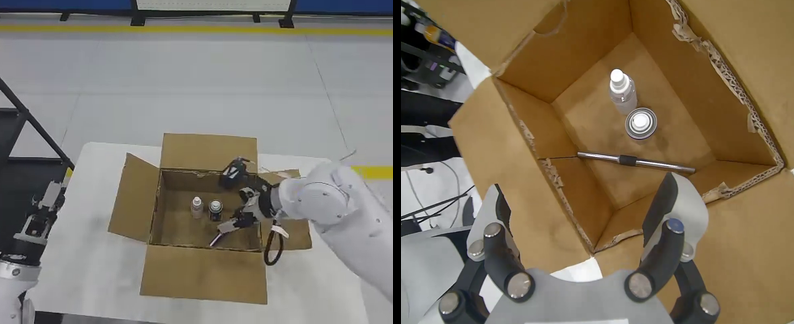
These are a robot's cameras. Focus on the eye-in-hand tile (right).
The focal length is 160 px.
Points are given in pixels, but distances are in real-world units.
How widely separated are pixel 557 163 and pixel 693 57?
230 mm

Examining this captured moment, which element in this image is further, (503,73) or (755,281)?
(503,73)

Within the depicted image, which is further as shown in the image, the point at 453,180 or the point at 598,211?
the point at 453,180

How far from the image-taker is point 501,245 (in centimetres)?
7.0

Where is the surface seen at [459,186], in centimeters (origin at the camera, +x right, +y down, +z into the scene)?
(-118.6, 21.8, 128.7)

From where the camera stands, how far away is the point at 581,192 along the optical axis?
0.892 ft

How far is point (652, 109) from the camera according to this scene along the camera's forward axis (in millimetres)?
315

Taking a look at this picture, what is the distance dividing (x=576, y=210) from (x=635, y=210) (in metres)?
0.108

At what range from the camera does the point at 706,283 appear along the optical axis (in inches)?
5.72

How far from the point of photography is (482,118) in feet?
0.753

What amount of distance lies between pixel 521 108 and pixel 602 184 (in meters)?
0.215

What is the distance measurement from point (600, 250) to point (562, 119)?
0.277 m

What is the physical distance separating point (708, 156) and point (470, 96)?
1.337ft

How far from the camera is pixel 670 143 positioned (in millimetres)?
310

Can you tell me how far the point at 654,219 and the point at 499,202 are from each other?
0.301ft

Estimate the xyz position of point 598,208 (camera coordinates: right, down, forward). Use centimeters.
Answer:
(0.0, 8.6, 29.0)

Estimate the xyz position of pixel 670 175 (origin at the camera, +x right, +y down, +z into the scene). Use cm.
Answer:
(4.3, 0.9, 9.8)

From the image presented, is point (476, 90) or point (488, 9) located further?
point (476, 90)

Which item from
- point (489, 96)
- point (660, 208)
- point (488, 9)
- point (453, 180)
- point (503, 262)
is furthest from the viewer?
point (453, 180)

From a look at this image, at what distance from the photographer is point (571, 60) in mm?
296

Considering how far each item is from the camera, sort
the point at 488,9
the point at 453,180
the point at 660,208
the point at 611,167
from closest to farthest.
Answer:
the point at 660,208, the point at 488,9, the point at 611,167, the point at 453,180

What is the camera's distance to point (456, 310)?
5.2 centimetres

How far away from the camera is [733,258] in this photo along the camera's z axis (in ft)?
0.470
